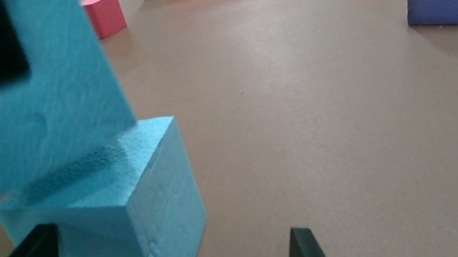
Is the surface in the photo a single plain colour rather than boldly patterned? Yes, it is a plain brownish-grey.
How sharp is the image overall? Somewhat soft and grainy
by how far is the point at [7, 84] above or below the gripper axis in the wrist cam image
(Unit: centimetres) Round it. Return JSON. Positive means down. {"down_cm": -7}
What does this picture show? Colourful blocks sit on a plain brownish-grey surface, with dark gripper tips visible at the bottom edge.
